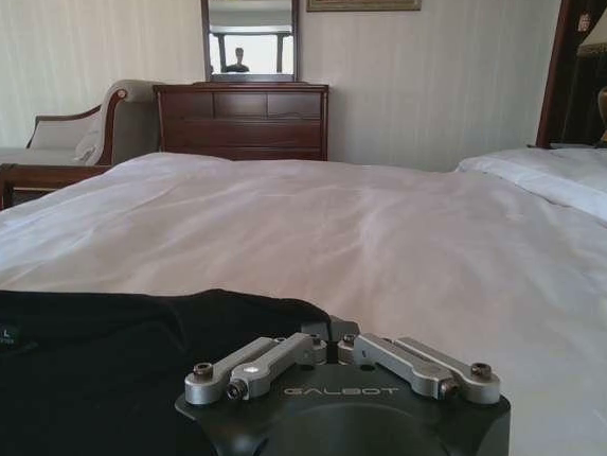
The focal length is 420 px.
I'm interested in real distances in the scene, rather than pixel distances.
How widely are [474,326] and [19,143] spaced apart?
391.8 cm

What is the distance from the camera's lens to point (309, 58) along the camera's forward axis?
2996 millimetres

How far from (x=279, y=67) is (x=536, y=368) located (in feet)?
9.800

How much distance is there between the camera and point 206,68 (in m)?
3.010

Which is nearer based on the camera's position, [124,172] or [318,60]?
[124,172]

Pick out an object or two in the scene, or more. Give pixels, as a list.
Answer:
- shirt (99, 368)

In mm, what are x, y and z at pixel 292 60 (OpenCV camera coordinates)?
(-76, -1190, 2966)

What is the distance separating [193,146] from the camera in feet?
9.043

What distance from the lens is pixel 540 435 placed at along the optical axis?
259mm

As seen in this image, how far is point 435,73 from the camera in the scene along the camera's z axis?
9.709ft

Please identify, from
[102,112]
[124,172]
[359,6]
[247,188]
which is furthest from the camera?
[359,6]

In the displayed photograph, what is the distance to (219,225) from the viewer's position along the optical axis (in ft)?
2.096

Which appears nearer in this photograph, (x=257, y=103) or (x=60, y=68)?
(x=257, y=103)

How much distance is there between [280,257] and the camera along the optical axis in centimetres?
52.5

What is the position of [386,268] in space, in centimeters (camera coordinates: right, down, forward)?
(9.6, 4.7, 48.2)

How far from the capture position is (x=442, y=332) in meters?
0.365

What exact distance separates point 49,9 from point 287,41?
175.7 cm

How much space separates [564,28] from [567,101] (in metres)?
0.465
